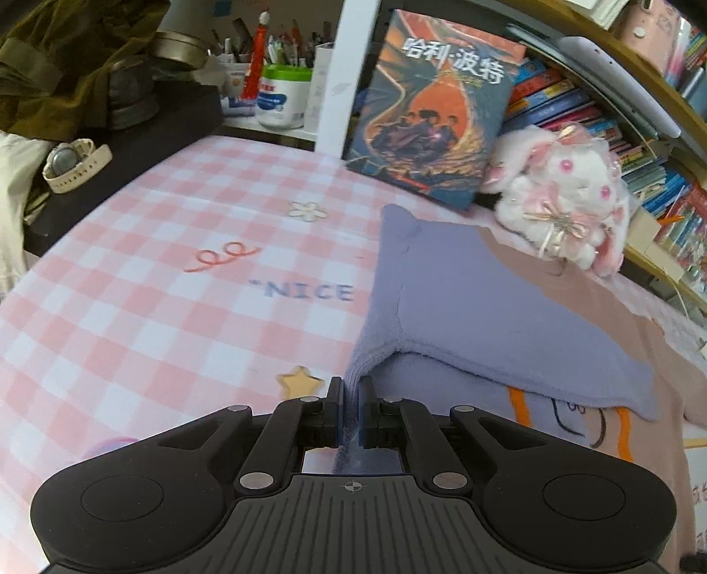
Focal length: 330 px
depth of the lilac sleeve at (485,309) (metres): 0.247
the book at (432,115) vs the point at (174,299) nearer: point at (174,299)
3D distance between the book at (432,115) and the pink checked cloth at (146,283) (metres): 0.341
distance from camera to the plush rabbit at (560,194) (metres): 0.327
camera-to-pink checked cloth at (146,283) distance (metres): 0.208
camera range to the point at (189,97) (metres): 0.358
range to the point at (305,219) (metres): 0.301
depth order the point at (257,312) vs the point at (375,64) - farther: point at (375,64)
